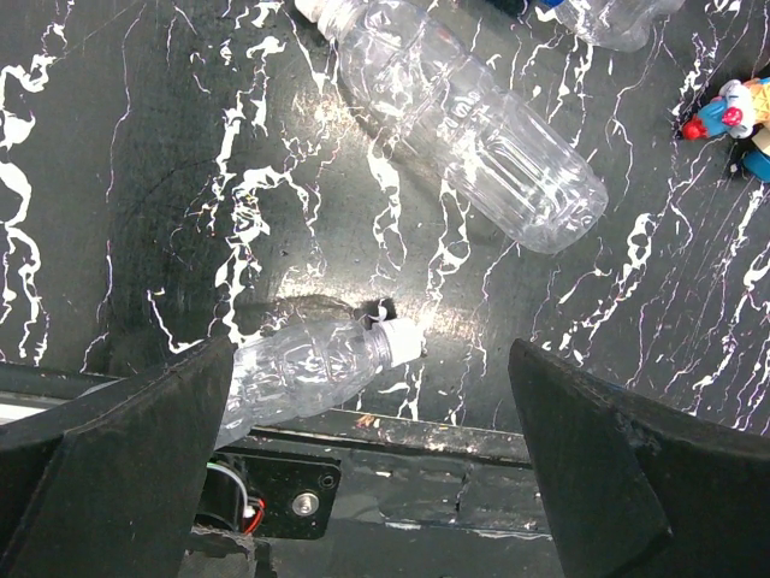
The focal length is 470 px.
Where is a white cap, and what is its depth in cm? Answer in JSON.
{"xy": [404, 337], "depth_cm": 30.9}
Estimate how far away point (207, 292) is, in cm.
31.0
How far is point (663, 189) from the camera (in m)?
0.367
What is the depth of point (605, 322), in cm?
38.6
